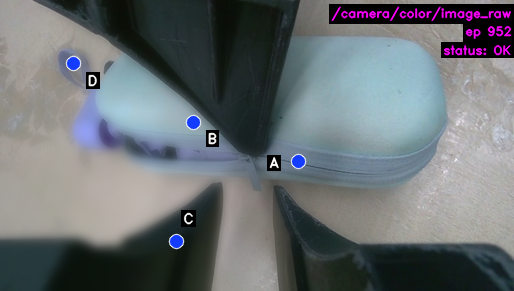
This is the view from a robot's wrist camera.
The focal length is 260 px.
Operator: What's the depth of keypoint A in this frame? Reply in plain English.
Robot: Keypoint A is at a depth of 12.5 cm.
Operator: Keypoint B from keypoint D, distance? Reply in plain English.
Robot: A string stretched from keypoint B to keypoint D would measure 18.0 cm.
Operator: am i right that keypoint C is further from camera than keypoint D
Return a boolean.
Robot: False
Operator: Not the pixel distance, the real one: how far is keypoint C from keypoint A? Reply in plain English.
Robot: The 3D distance between keypoint C and keypoint A comes to 7.1 cm.
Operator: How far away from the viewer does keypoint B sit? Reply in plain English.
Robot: Seen from the camera, keypoint B lies at a depth of 12.8 cm.
